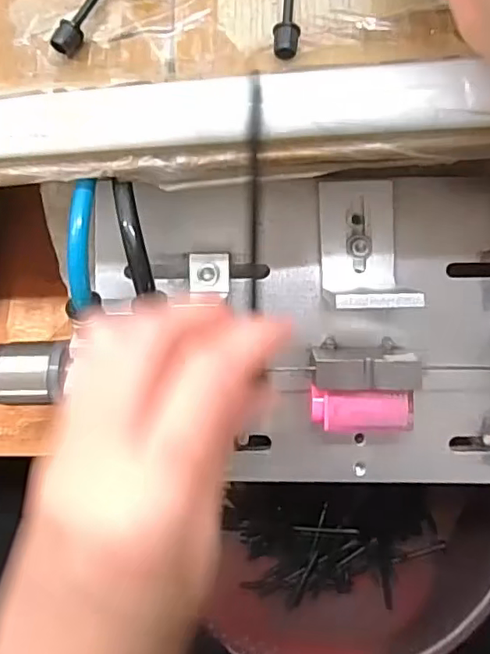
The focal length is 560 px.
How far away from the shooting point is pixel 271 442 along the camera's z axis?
30.7cm

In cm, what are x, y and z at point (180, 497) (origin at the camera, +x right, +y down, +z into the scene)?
(-1.6, 4.1, 14.9)

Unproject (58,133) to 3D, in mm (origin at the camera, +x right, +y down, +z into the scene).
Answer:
(-74, -77, 213)

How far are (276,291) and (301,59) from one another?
0.396ft

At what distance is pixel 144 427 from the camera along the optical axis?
148mm

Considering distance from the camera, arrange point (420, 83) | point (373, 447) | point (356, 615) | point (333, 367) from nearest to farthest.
point (420, 83)
point (333, 367)
point (373, 447)
point (356, 615)

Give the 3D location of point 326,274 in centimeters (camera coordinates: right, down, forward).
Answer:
(4.2, -2.8, 28.6)

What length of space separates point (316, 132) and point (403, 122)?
0.107ft

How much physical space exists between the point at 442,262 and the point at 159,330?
185mm

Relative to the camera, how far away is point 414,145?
0.678 ft

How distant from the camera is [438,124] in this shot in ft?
0.647

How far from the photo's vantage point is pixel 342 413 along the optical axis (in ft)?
0.921

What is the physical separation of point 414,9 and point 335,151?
7.1cm

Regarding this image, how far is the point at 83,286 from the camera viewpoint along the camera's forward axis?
0.752ft

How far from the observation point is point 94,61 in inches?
8.91

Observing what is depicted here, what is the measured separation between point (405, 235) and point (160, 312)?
0.170 m

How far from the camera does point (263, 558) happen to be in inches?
22.32

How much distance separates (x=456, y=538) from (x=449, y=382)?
291 millimetres

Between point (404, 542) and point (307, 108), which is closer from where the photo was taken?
point (307, 108)

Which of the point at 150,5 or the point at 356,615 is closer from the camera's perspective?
the point at 150,5

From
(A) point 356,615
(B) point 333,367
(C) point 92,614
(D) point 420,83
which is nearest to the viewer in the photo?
(C) point 92,614

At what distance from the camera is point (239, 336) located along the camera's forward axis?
15.9 cm

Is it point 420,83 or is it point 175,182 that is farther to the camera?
point 175,182
